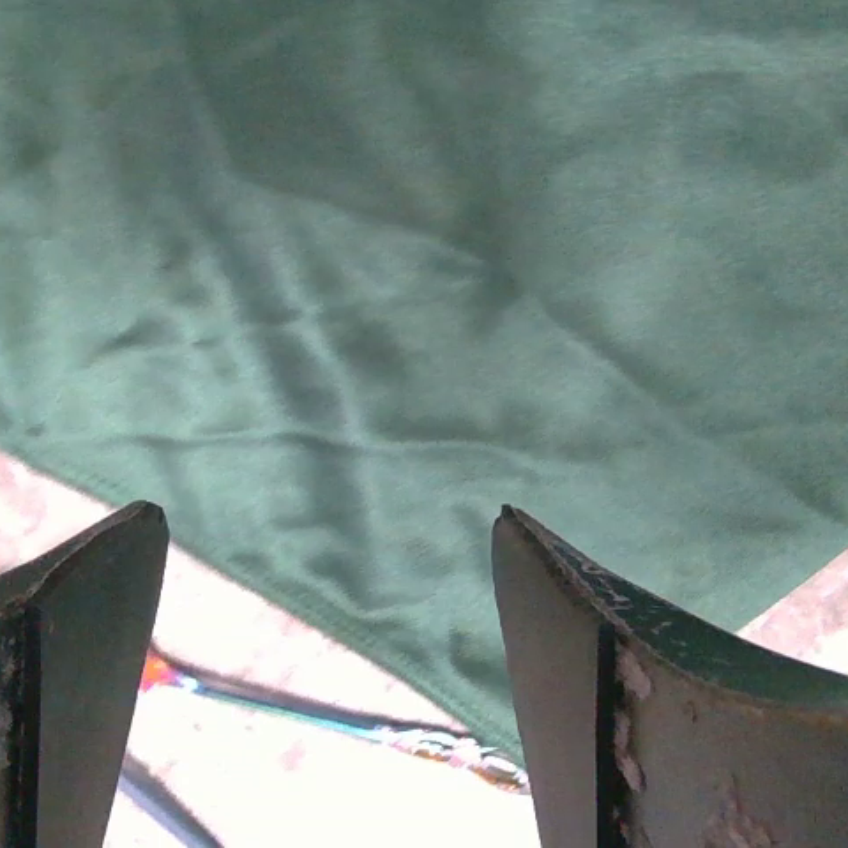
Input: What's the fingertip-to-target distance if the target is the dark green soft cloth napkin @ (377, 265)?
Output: 66 mm.
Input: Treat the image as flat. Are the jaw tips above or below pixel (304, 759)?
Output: Above.
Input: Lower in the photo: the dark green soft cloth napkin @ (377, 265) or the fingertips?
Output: The fingertips.
